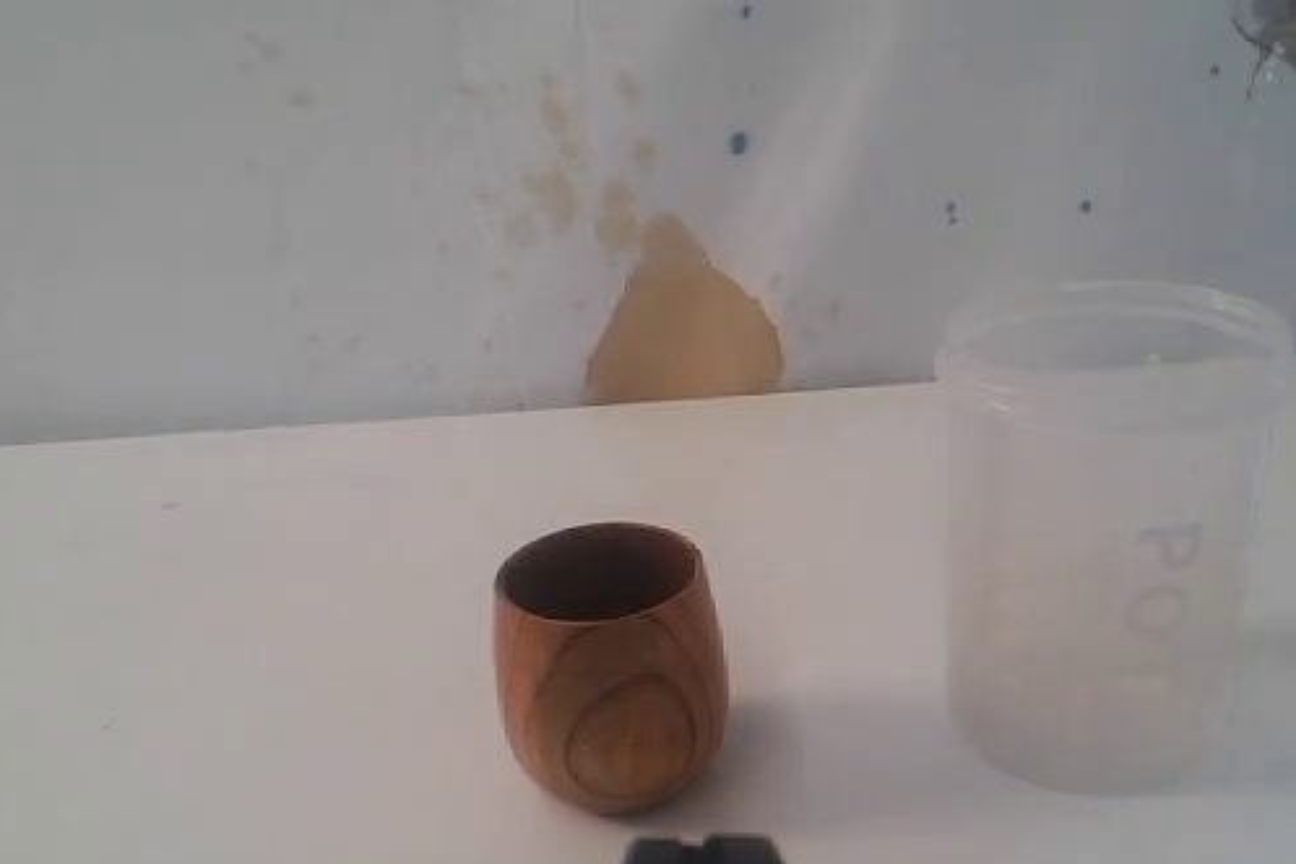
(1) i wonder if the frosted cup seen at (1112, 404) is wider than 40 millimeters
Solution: yes
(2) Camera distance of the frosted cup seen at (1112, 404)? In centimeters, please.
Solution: 34.6 centimeters
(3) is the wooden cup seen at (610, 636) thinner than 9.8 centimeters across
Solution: yes
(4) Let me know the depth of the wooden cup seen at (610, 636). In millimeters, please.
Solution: 370 millimeters
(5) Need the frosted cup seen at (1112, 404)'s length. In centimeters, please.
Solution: 16.1 centimeters
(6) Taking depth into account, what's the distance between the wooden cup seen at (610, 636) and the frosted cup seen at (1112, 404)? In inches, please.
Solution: 6.0 inches
